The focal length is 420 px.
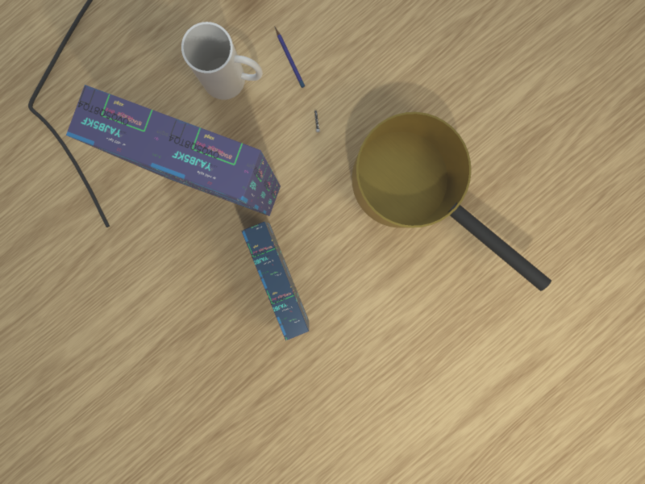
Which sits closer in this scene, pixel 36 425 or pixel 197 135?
pixel 197 135

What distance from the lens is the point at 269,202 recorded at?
64.3 cm

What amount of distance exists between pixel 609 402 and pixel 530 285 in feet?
0.797

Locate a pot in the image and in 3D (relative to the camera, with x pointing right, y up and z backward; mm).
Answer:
(424, 182), at (172, 100, -713)

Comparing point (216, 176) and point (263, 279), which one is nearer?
point (216, 176)

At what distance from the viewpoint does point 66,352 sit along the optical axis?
0.702m

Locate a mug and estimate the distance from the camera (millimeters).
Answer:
[213, 53], 684 millimeters

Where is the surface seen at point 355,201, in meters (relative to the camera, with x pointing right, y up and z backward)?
(0.056, 0.069, -0.714)

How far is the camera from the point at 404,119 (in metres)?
0.647

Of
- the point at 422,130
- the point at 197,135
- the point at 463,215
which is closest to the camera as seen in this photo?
the point at 197,135

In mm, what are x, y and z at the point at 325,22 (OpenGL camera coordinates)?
(5, 369, -712)

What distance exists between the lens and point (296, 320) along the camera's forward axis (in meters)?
0.627

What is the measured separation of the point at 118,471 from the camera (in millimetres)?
705

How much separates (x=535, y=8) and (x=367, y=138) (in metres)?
0.399

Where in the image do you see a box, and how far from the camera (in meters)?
[276,280], 0.626 meters

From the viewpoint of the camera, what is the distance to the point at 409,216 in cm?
71.3

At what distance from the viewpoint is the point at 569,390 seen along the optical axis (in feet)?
2.381

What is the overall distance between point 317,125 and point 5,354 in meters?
0.640

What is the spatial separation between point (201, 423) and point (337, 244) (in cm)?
37.5

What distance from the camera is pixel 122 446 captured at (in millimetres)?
705
